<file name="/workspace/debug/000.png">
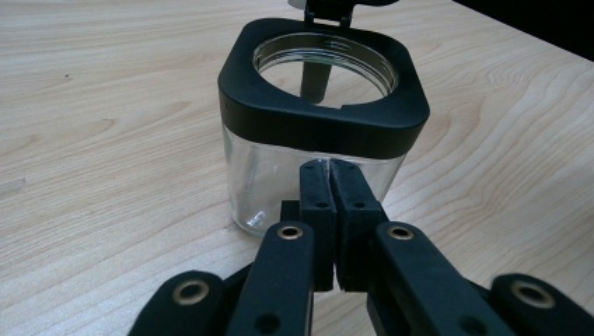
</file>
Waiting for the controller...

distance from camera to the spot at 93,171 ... 6.7 inches
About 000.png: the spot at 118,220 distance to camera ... 5.9 inches
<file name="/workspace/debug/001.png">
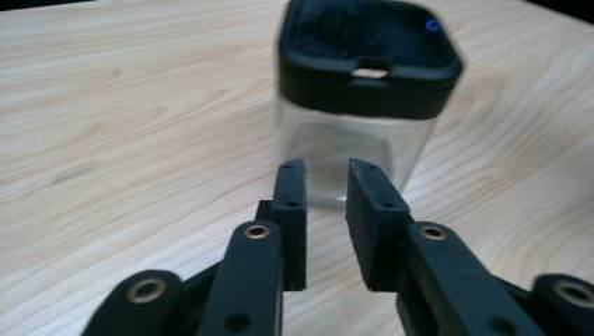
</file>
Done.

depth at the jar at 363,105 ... 4.5 inches
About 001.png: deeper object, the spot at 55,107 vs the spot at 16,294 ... the spot at 55,107
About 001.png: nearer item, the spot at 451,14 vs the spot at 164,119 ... the spot at 164,119
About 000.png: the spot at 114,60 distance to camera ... 9.7 inches
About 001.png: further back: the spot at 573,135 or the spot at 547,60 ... the spot at 547,60
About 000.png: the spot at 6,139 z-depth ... 7.0 inches
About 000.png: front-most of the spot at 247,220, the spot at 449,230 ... the spot at 247,220
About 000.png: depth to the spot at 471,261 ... 6.2 inches
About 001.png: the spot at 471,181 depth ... 7.4 inches
